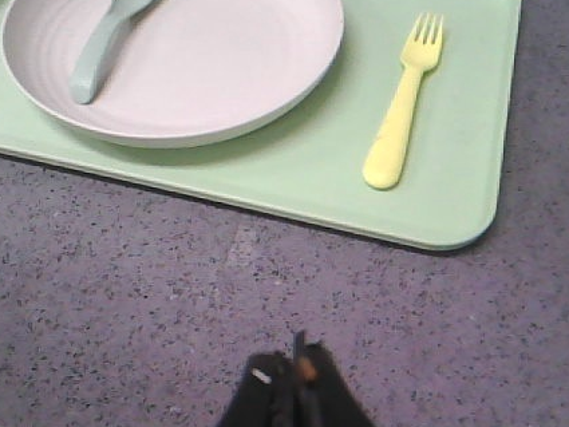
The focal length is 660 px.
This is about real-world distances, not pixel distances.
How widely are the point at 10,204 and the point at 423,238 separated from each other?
0.772 ft

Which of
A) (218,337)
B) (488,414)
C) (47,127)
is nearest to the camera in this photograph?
(488,414)

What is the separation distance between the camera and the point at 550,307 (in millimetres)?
341

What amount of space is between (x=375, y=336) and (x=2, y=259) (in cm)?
20.4

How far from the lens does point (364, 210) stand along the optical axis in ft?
1.234

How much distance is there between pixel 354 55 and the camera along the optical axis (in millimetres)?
458

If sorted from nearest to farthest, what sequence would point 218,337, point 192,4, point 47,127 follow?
point 218,337
point 47,127
point 192,4

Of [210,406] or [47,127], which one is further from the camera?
[47,127]

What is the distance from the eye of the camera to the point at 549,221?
1.227ft

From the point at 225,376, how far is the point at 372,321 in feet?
0.260

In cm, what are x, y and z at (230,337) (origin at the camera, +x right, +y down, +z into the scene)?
(-2.7, 6.3, 33.0)

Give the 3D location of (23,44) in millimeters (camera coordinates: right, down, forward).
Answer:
(-170, -110, 433)

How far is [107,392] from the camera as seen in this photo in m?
0.313

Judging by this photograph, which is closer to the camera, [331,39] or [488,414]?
[488,414]

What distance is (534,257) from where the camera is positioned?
360 millimetres

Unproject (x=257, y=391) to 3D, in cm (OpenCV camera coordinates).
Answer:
(-0.4, 2.6, 9.6)

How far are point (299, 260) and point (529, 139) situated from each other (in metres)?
0.169

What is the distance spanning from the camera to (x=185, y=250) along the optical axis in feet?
1.188

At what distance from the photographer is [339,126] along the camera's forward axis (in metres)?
0.418

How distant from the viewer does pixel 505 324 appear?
1.099 feet

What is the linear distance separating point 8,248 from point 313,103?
8.04 inches

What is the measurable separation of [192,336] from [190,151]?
124mm

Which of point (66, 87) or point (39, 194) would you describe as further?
point (66, 87)
